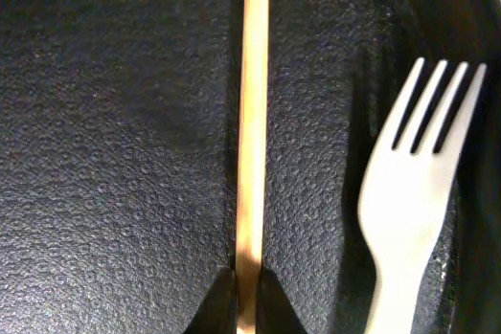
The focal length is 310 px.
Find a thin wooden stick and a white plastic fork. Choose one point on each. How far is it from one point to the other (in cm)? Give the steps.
Thin wooden stick: at (251, 144), depth ≈ 9.0 cm
White plastic fork: at (413, 200), depth ≈ 8.9 cm
Gap across the image ≈ 4.9 cm
Depth gap = 9.0 − 8.9 = 0.1 cm
Total distance = √(gap across the image² + depth gap²) = √(4.9² + 0.1²) = 4.9 cm
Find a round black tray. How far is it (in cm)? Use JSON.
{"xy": [81, 191], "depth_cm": 9.3}
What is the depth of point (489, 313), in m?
0.095
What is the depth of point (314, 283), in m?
0.099
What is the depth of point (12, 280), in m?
0.096
